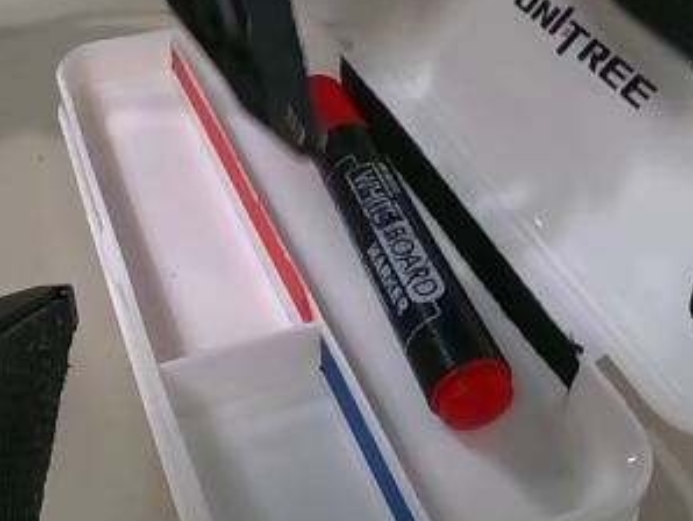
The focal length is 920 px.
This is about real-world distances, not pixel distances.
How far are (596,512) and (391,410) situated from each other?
45 mm

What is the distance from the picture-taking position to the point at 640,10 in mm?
169

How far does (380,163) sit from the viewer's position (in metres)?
0.21

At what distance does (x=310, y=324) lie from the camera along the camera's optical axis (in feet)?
0.56

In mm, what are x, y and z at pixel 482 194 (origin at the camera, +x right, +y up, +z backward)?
(29, 14, -200)

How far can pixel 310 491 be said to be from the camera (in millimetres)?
160

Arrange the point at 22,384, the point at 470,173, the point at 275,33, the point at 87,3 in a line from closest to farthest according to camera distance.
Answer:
the point at 22,384, the point at 275,33, the point at 470,173, the point at 87,3

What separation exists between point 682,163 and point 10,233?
0.15 meters

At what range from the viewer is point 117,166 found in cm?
23.0

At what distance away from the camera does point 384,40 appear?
0.23 metres

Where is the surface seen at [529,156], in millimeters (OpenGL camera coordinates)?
(38, 21, -191)

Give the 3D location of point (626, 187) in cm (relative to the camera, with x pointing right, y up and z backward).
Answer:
(5.1, 1.3, -16.9)

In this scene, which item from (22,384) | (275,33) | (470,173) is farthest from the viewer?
(470,173)

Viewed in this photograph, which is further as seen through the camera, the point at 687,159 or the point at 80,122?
the point at 80,122

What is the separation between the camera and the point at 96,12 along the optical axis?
30.5cm

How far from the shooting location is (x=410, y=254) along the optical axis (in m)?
0.18

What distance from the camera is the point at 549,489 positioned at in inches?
6.28

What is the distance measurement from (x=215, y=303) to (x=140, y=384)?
3.7 cm

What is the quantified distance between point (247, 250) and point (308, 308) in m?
0.04

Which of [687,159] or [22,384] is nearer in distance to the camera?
[22,384]

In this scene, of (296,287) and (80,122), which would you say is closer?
(296,287)

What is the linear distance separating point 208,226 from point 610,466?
0.11m

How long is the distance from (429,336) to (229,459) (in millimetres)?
42
